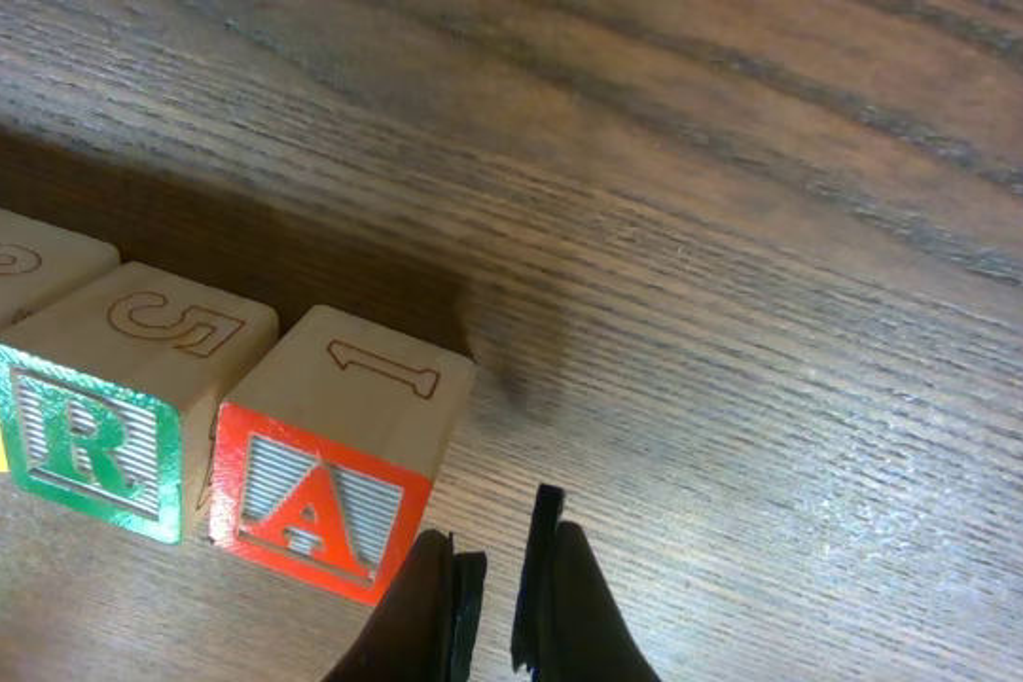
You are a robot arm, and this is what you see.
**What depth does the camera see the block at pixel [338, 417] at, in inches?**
Approx. 3.4 in.

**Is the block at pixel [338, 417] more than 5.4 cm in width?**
No.

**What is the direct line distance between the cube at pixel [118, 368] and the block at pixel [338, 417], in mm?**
Approx. 31 mm.

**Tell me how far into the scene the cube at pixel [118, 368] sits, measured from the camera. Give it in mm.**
Approx. 86 mm.

